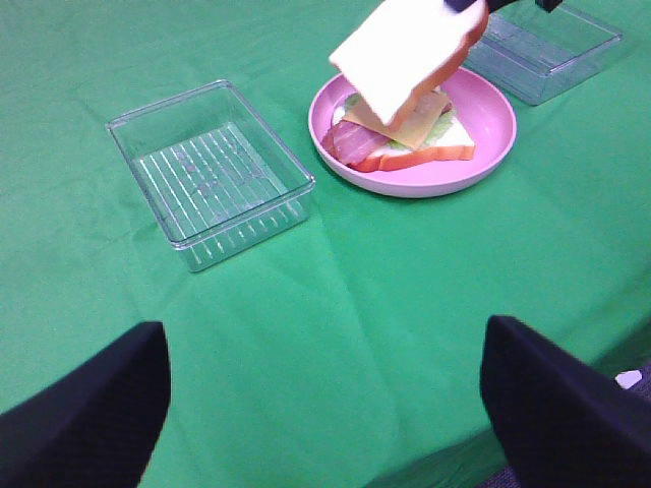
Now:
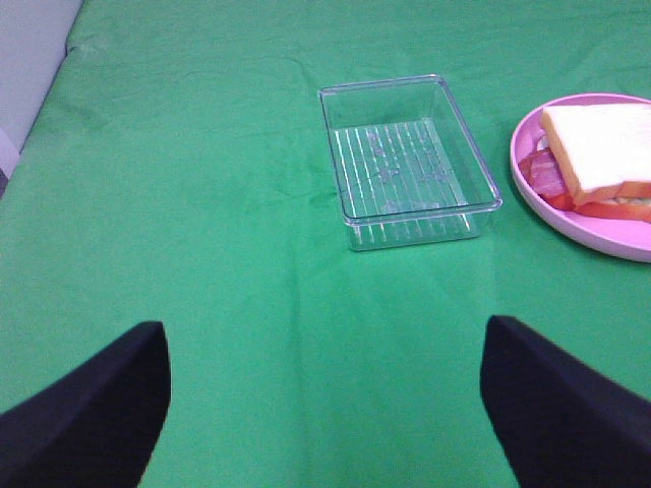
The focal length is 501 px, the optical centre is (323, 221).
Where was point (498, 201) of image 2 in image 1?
[312, 181]
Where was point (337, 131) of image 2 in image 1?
[141, 160]
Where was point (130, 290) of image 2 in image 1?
out of view
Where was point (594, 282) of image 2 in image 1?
[412, 225]
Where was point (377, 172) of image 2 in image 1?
[196, 188]
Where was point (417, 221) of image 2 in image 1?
[247, 222]
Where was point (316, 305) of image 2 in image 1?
[172, 340]
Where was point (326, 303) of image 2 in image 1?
[181, 334]
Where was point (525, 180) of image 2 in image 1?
[331, 155]
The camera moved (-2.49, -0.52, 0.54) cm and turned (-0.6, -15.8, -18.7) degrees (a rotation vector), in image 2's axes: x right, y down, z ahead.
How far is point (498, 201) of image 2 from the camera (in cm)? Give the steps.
Same point in image 1: (312, 181)
Lens distortion: small
With the camera's turn undone = (312, 181) rotated by (0.6, 15.8, 18.7) degrees = (466, 196)
Parallax in x = 466 - 498 = -32 px
Pixels from centre = 466 - 323 = 143 px
Depth = (focal length * move right - pixels from centre * move ahead) / parallax = (501 * (-2.49) - 143 * 0.54) / (-32) = (-1247.49 - 77.22) / (-32) = -1324.71 / (-32) = 41.4 cm
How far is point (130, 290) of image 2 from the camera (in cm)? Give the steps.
Same point in image 1: out of view, so can't triangulate
Estimated depth: about 42.8 cm
